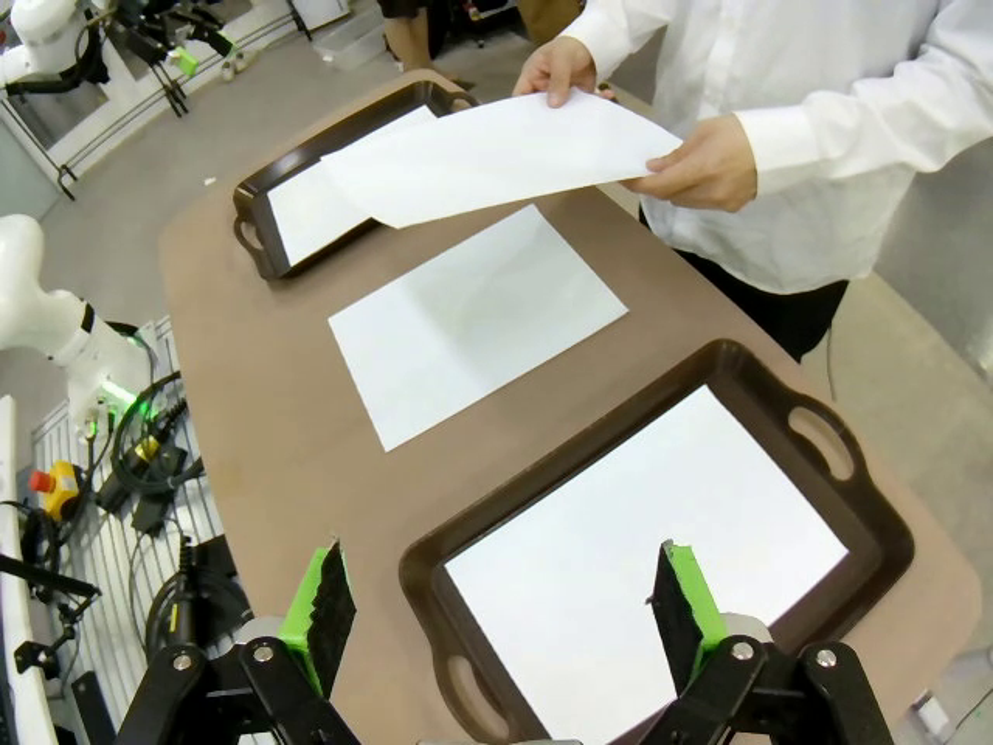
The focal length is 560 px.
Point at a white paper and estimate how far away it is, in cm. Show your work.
Position in the image: (508, 298)
Endpoints: (357, 385), (581, 257)
Apparent size = √((581 − 357)² + (385 − 257)²) = 258 px
Physical size ≈ 29.3 cm
Depth = focal length × physical size ÷ apparent size = 560 × 29.3 ÷ 258 = 63.6 cm
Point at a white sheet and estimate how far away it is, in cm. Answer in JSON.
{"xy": [515, 148], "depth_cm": 48.4}
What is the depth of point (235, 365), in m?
0.669
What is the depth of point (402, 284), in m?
0.668
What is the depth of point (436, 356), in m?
0.608
